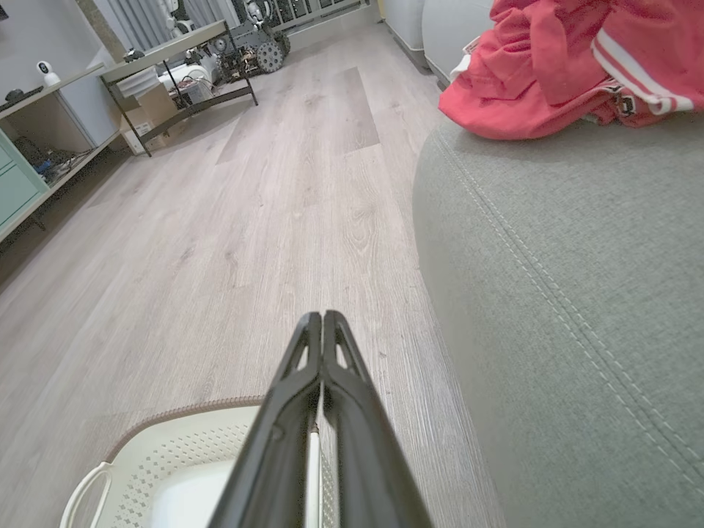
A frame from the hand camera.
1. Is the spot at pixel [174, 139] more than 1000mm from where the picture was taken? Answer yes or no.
Yes.
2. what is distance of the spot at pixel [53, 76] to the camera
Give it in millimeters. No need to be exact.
Approx. 2024mm.
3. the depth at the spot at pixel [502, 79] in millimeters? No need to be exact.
Approx. 320mm.
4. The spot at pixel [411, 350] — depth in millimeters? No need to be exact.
Approx. 643mm.
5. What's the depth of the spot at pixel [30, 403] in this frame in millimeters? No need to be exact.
Approx. 792mm.
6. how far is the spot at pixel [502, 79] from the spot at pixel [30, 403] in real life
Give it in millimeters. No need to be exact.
Approx. 1115mm.
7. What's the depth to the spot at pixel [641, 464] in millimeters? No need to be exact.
Approx. 176mm.
